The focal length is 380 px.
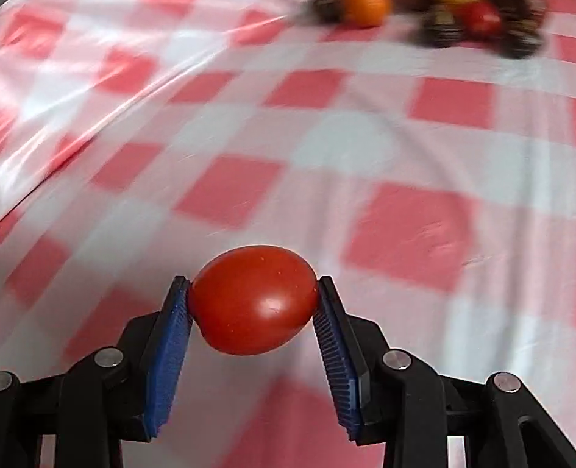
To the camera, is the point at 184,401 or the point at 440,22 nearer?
the point at 184,401

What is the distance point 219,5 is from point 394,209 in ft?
1.056

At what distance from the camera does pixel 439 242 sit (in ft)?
0.540

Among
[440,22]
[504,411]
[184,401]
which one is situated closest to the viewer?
[504,411]

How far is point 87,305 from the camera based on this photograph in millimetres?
198

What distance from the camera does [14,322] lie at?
0.205m

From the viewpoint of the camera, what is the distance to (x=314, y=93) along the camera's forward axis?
271mm

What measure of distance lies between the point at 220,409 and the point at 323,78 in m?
0.248

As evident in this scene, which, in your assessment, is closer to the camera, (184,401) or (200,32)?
(184,401)

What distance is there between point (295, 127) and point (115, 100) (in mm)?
205

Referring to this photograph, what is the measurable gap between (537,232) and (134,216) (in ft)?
0.782

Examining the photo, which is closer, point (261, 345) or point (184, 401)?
point (261, 345)

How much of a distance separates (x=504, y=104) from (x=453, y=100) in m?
0.036

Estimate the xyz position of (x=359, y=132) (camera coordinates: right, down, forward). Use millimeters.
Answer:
(46, -63, 228)

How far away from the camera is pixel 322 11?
0.342 m

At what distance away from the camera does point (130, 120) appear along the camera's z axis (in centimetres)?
33.7

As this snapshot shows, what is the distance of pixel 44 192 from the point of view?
301 millimetres

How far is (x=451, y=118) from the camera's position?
213 millimetres

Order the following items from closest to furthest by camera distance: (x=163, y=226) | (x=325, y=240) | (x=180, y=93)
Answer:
(x=325, y=240), (x=163, y=226), (x=180, y=93)

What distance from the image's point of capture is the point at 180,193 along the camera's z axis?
0.784 feet

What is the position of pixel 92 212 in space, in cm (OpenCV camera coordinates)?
(-14.7, -1.3, 25.6)

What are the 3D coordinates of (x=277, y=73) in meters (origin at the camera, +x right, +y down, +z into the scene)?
(-0.007, -0.141, 0.311)

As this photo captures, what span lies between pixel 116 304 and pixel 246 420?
0.102 metres
